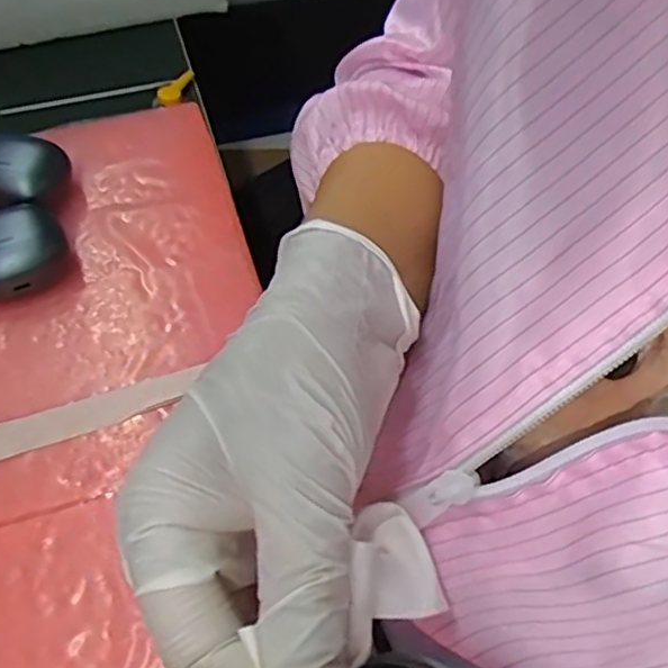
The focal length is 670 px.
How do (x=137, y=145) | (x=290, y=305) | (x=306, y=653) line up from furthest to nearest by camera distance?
(x=137, y=145) > (x=290, y=305) > (x=306, y=653)

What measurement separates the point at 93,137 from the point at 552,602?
0.391m

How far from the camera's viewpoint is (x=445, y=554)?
0.630 ft

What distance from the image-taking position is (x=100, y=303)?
367 mm

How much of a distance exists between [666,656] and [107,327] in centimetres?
29.9

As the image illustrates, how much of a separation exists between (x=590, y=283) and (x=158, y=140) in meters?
0.349

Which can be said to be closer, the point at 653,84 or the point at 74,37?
the point at 653,84

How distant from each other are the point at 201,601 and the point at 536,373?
10.4 centimetres

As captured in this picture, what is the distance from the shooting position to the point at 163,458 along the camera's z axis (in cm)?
17.2

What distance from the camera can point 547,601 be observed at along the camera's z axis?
6.60 inches

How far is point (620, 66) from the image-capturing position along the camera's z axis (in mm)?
182

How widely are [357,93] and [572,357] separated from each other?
0.532ft

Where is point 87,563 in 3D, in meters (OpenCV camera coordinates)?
(-0.105, 0.098, 0.287)

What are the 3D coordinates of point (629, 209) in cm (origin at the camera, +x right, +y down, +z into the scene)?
(7.8, -3.3, 17.8)

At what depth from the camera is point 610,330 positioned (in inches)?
6.97

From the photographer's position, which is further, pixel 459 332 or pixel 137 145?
pixel 137 145

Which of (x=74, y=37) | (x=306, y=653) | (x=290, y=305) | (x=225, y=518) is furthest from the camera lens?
(x=74, y=37)

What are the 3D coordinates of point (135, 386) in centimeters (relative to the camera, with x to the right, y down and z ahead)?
(-9.8, 2.6, 33.7)

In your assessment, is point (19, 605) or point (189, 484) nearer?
point (189, 484)

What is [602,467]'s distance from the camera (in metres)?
0.174

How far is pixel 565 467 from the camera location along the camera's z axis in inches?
7.00

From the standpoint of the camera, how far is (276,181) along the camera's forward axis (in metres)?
0.647

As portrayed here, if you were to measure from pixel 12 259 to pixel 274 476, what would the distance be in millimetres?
252
